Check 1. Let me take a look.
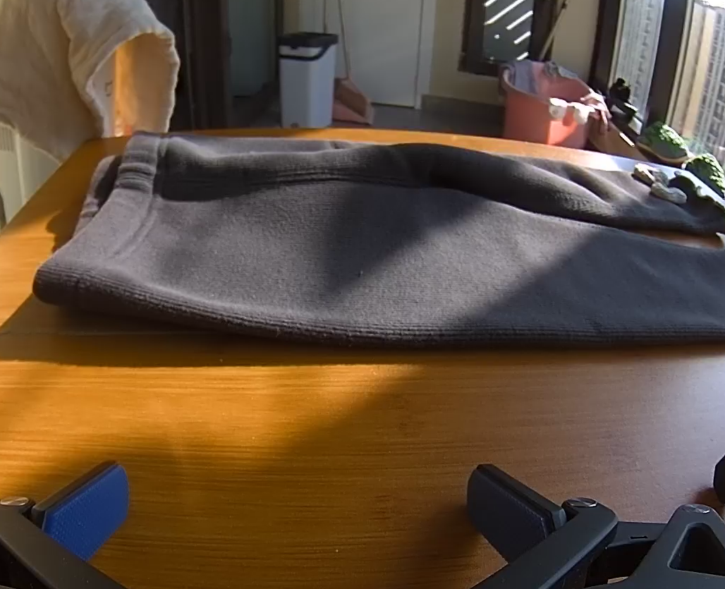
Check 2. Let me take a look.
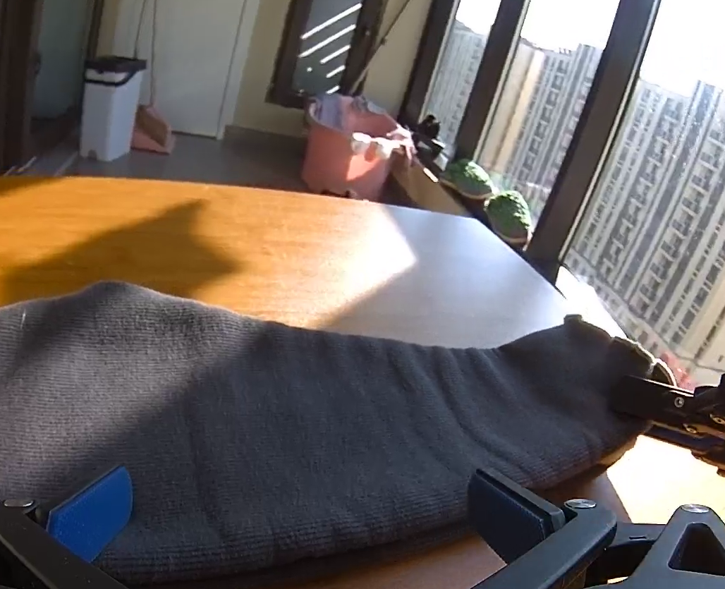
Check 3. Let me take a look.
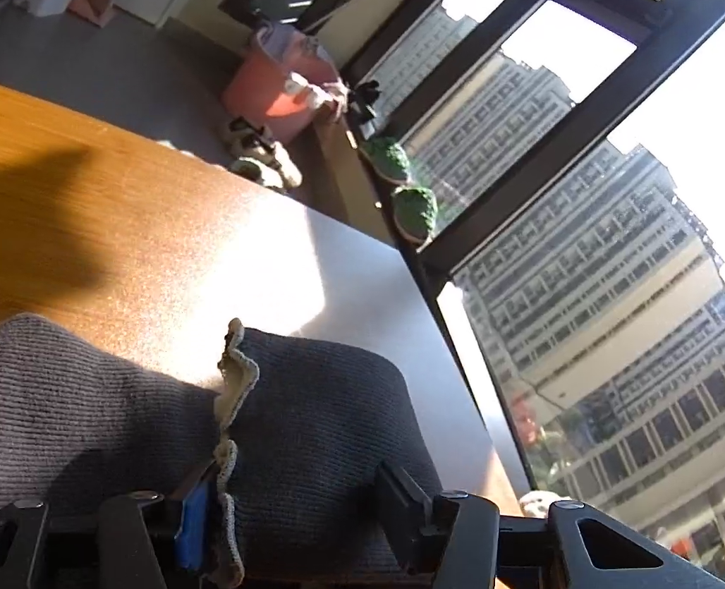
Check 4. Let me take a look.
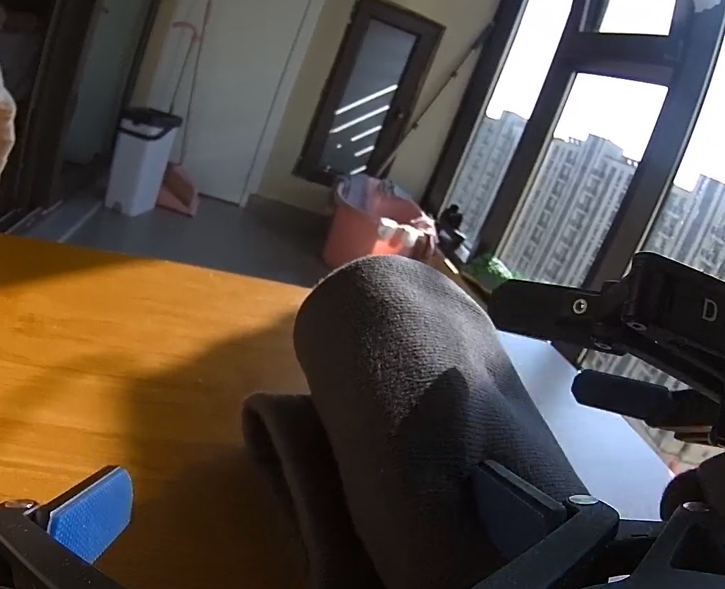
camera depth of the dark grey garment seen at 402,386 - 0.153 meters
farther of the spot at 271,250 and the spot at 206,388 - the spot at 271,250
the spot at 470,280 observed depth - 1.915 meters
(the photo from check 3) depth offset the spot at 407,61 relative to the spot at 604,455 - 1.117 meters
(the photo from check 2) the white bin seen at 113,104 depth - 1.717 meters
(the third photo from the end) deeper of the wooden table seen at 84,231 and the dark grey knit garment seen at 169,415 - the wooden table
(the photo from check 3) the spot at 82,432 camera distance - 0.135 meters
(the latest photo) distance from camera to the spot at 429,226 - 2.215 meters
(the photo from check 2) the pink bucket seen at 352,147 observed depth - 1.932 meters
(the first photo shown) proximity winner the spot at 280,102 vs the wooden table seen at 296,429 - the wooden table seen at 296,429
